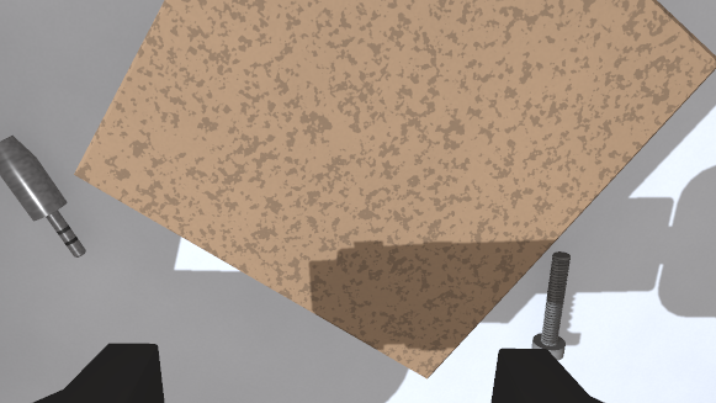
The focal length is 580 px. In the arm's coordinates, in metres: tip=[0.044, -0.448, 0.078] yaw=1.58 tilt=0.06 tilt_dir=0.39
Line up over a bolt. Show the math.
Bolt: pixel (553, 307)
Spot straight below the gripper: (326, 300)
Error right in the image ≈ 0.067 m
Error up in the image ≈ -0.016 m
Image right, in the arm's axes = (cos(yaw), sin(yaw)) = (cos(1.58), sin(1.58)) = (-0.009, 1.000)
Image up, in the arm's axes = (-sin(yaw), cos(yaw)) = (-1.000, -0.009)
Move = error right × image right + error up × image up = 0.067 × (-0.009, 1.000) + (-0.016) × (-1.000, -0.009) = (0.015, 0.067) m
New position = tip + move = (0.044, -0.448) + (0.015, 0.067) = (0.059, -0.381) m
Length of the move = √(0.015² + 0.067²) = 0.069 m
Lined up to begin with (within 0.02 m)? 0.069 ≥ 0.02, so no
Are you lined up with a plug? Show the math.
Plug: pixel (33, 187)
Spot straight below the gripper: (326, 300)
Error right in the image ≈ -0.074 m
Error up in the image ≈ 0.021 m
Image right, in the arm's axes = (cos(yaw), sin(yaw)) = (cos(1.58), sin(1.58)) = (-0.009, 1.000)
Image up, in the arm's axes = (-sin(yaw), cos(yaw)) = (-1.000, -0.009)
Move = error right × image right + error up × image up = -0.074 × (-0.009, 1.000) + 0.021 × (-1.000, -0.009) = (-0.020, -0.074) m
New position = tip + move = (0.044, -0.448) + (-0.020, -0.074) = (0.024, -0.522) m
Length of the move = √((-0.020)² + (-0.074)²) = 0.077 m
Lined up (within 0.02 m)? 0.077 ≥ 0.02, so no
